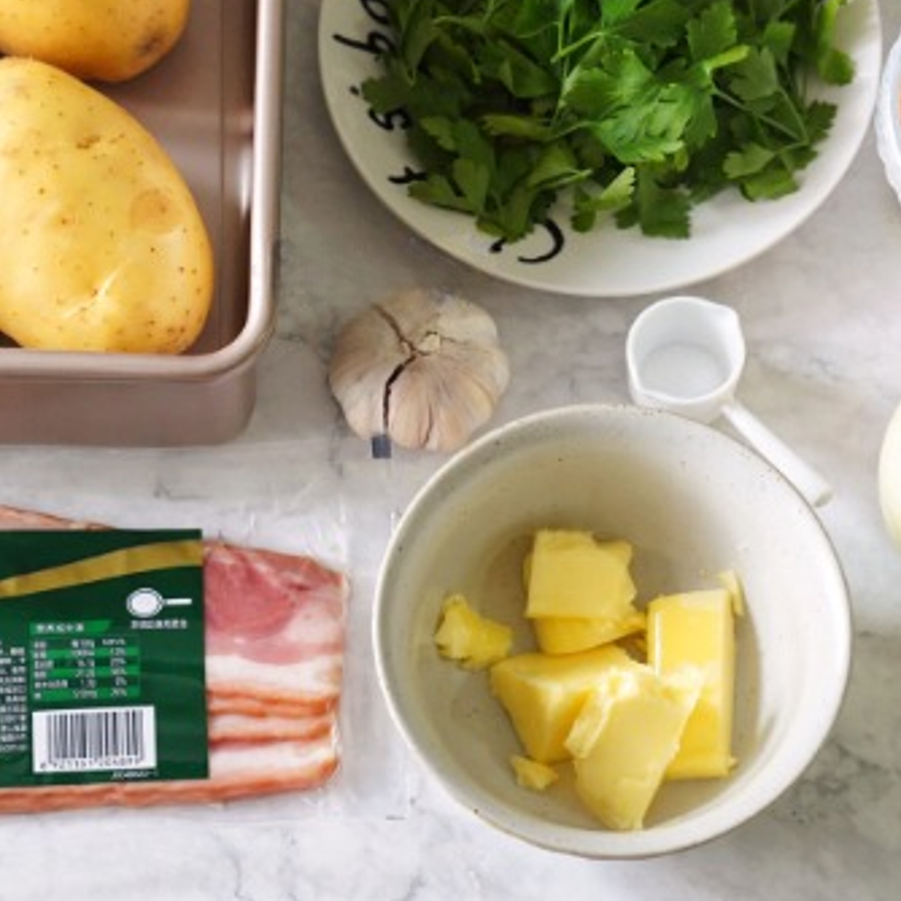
distance from camera to the white ceramic bowl at pixel (x=673, y=546):
100.2 cm.
depth of the spot at pixel (x=138, y=505):
101.9 cm.
the spot at pixel (x=49, y=333) camera range:
96.7 cm.
3D dist the white ceramic bowl at pixel (x=673, y=546) to the spot at pixel (x=49, y=333):
17.9 cm.
camera-to-green herb bunch at pixel (x=600, y=47) distance:
101.3 cm.
the spot at pixel (x=222, y=168) range from camera:
103.6 cm.
the spot at pixel (x=899, y=303) camera depth:
104.6 cm.
